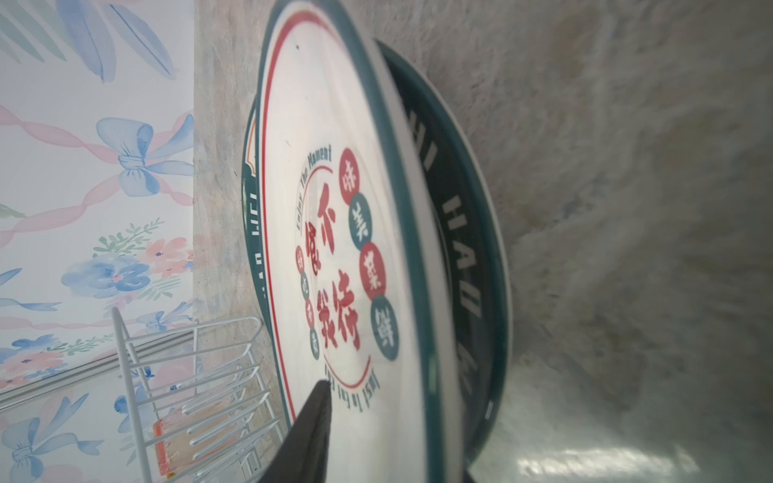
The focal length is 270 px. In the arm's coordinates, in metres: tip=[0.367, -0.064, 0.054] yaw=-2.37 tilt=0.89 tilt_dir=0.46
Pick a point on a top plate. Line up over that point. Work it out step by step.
Top plate: at (334, 209)
Going straight down, the gripper lands at: (433, 346)
Error right in the picture ≈ -0.038 m
Error up in the picture ≈ 0.056 m
Picture right, in the arm's axes = (cos(yaw), sin(yaw)) = (cos(-2.37), sin(-2.37)) = (-0.717, -0.697)
Picture up, in the arm's axes = (-sin(yaw), cos(yaw)) = (0.697, -0.717)
Move = error right × picture right + error up × picture up = -0.038 × (-0.717, -0.697) + 0.056 × (0.697, -0.717) = (0.066, -0.014) m
Target = tip + move = (0.367, -0.064) + (0.066, -0.014) = (0.433, -0.078) m
Distance to move = √(0.066² + (-0.014)²) = 0.067 m
Lined up before moving (within 0.02 m)? 0.067 ≥ 0.02, so no
